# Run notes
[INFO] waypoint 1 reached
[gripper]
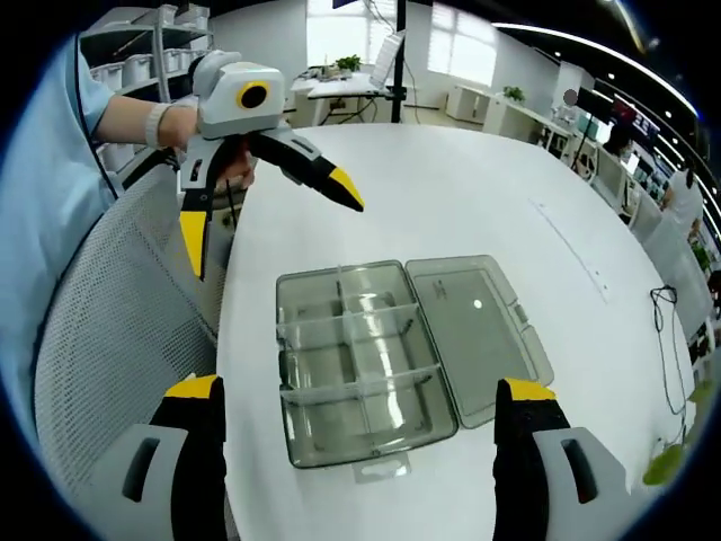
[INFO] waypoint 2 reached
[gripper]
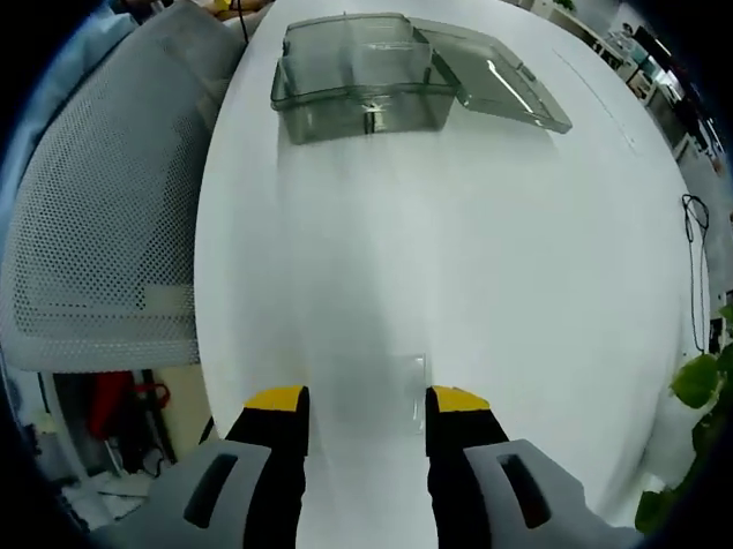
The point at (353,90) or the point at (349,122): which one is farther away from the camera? the point at (349,122)
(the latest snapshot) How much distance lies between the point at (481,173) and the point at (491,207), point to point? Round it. 0.03 m
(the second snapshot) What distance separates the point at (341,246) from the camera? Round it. 0.14 m
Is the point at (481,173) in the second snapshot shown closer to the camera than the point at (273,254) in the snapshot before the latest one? yes
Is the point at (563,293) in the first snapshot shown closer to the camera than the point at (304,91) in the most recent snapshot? no
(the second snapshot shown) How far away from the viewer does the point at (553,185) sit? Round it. 0.14 m
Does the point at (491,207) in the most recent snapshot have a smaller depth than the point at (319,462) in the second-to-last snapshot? no
